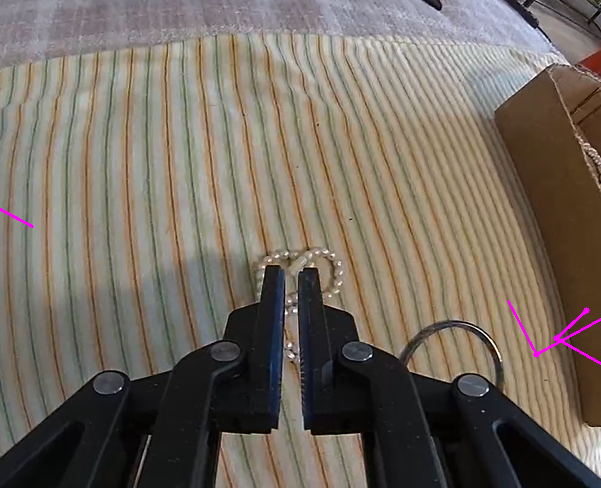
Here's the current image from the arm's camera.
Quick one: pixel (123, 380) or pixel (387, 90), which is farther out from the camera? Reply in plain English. Comparing pixel (387, 90) with pixel (123, 380), the object at greater depth is pixel (387, 90).
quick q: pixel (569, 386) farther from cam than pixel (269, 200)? yes
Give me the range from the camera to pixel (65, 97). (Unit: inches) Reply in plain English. The range from the camera to pixel (65, 97) is 5.7 inches.
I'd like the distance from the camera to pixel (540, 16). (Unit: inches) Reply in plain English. Seen from the camera, pixel (540, 16) lies at a depth of 51.7 inches.
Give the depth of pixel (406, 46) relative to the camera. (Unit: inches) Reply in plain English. The range from the camera to pixel (406, 46) is 9.5 inches.
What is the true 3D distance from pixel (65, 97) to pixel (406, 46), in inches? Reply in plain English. The distance separating pixel (65, 97) and pixel (406, 46) is roughly 9.0 inches.
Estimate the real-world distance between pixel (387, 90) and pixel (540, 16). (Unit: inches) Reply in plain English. A string stretched from pixel (387, 90) to pixel (540, 16) would measure 73.6 inches.
